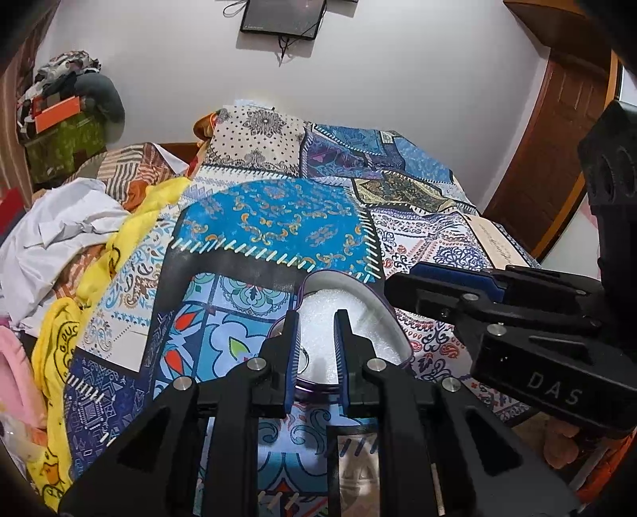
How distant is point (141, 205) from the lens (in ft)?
1.268

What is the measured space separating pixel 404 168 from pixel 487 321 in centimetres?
70.7

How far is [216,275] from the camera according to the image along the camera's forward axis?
0.634 ft

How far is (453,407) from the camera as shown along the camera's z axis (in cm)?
5.4

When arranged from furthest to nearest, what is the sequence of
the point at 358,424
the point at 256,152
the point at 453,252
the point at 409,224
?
1. the point at 256,152
2. the point at 409,224
3. the point at 453,252
4. the point at 358,424

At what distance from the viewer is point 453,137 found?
57.89 inches

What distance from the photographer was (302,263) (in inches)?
9.26

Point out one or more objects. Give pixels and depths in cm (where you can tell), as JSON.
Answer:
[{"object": "heart-shaped purple box", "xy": [358, 294], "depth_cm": 19.5}, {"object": "silver ring", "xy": [303, 360]}, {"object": "wooden door", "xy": [557, 139]}]

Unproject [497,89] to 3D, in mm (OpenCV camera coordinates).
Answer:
(1366, -1283, 1162)

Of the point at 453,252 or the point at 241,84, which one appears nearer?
the point at 453,252

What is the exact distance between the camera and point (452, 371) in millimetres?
144

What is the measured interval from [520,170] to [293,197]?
2.174 meters

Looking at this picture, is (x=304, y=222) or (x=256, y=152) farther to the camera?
(x=256, y=152)

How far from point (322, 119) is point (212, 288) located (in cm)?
141.0

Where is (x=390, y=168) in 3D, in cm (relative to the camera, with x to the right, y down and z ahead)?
(20.5, -25.6, 65.6)

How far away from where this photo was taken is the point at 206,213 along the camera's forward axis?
23.8 cm

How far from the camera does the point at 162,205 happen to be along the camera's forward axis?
0.343 m

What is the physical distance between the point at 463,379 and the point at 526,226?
6.473ft
